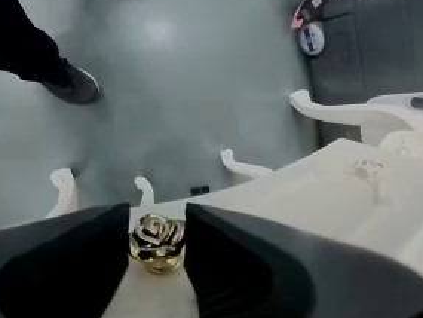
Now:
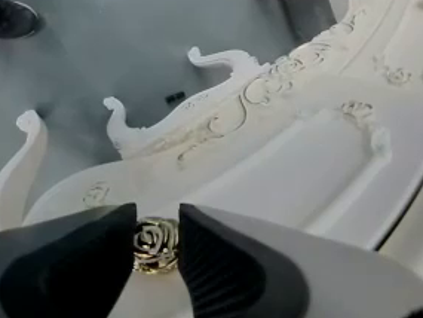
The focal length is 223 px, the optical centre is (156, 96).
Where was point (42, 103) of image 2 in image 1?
[74, 162]
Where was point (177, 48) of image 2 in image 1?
[212, 145]
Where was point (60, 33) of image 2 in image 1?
[113, 108]
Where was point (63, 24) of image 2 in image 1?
[117, 100]
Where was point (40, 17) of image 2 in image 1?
[101, 90]
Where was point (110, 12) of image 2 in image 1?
[162, 102]
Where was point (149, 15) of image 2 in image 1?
[195, 112]
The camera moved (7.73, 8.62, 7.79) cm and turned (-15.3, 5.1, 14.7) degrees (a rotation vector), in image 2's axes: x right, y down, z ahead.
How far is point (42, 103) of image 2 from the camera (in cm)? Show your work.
In image 1: (74, 162)
Lens distortion: too large to triangulate
Depth by eye: about 69.8 cm
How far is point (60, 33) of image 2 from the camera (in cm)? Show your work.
In image 1: (113, 108)
Lens distortion: too large to triangulate
Depth by eye: about 65.9 cm
